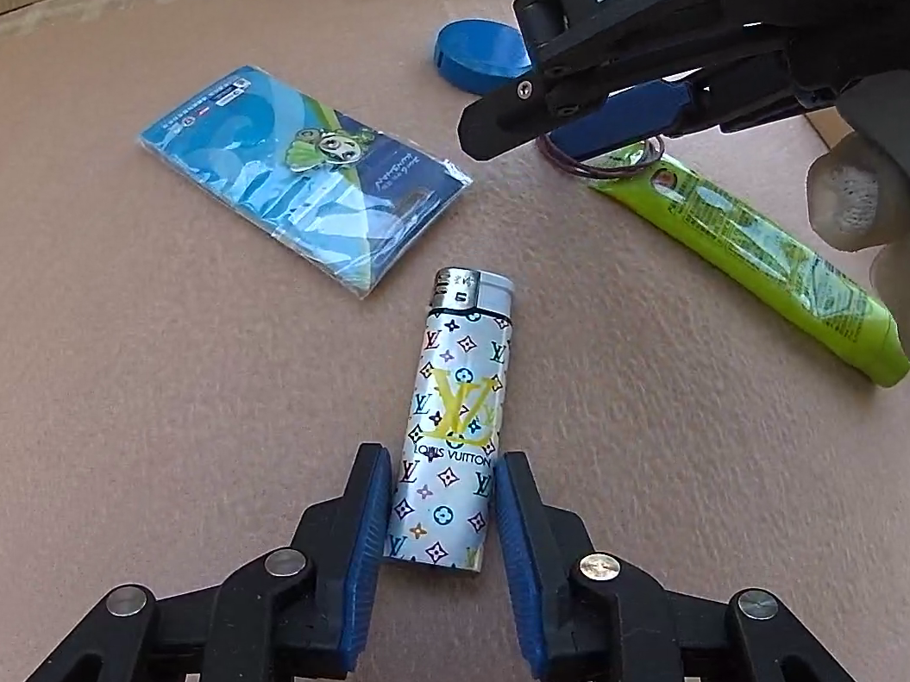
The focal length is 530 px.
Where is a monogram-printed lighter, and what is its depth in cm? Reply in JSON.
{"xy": [450, 426], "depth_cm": 12.4}
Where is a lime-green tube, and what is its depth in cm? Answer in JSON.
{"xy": [768, 245], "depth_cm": 17.8}
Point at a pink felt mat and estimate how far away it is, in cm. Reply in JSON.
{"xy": [9, 340], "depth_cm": 12.3}
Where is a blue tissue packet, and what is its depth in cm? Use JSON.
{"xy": [306, 189], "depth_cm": 15.8}
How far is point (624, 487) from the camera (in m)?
0.134
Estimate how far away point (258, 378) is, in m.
0.133
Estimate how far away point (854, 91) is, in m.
0.081
